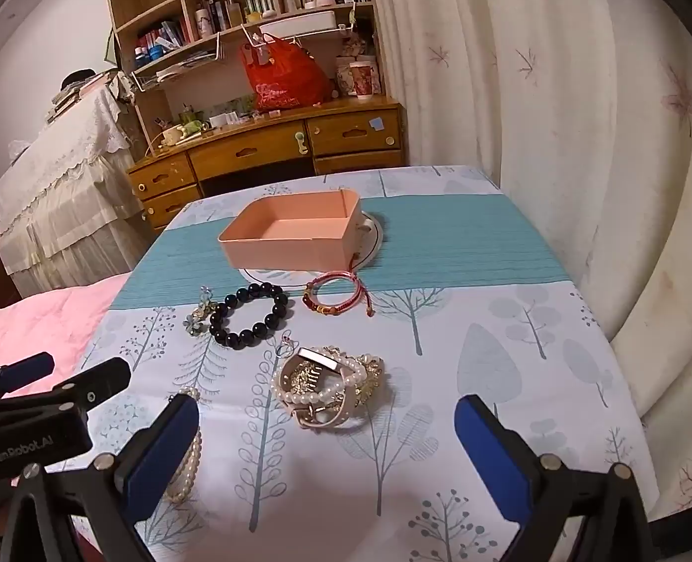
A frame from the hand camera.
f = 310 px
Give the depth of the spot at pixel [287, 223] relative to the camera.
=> Approximately 46.7 cm.
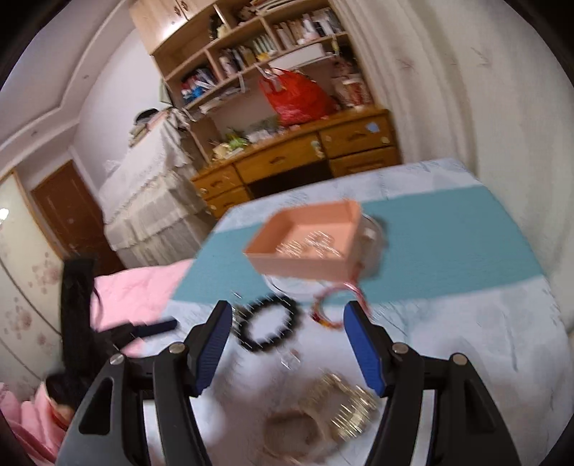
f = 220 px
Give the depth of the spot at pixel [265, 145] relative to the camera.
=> Approximately 102.2 cm.
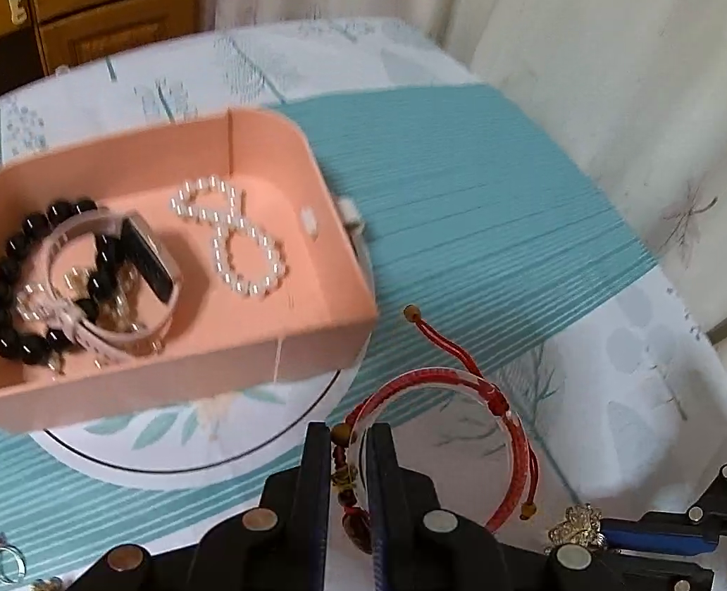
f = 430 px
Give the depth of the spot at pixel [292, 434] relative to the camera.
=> Approximately 17.2 cm.
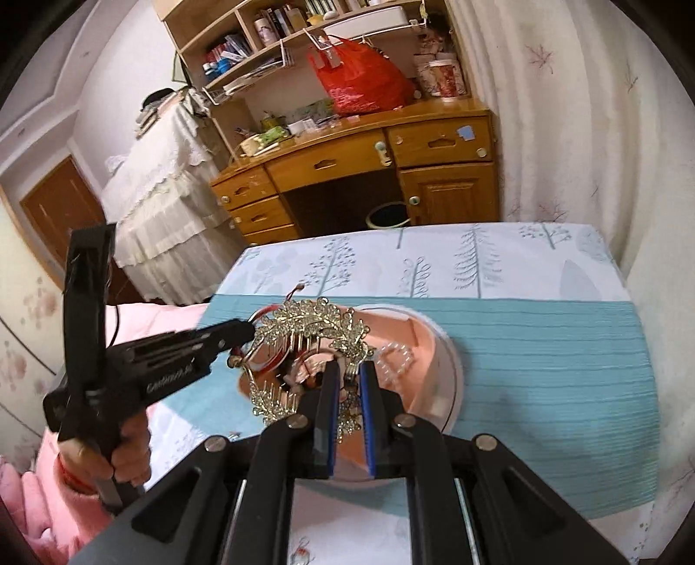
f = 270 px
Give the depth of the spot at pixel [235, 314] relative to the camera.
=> Approximately 40.7 cm.
